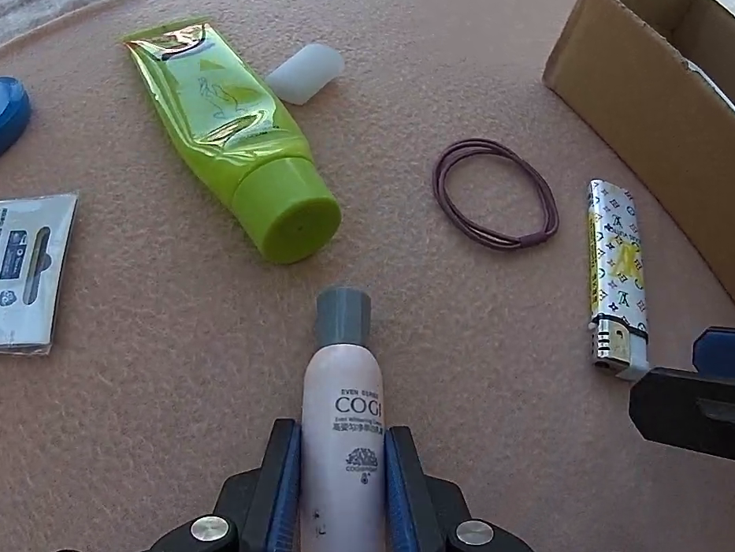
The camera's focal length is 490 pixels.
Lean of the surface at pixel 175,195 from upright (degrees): 90
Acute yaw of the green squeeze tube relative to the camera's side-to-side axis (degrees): 59
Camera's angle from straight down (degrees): 31
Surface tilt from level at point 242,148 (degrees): 17
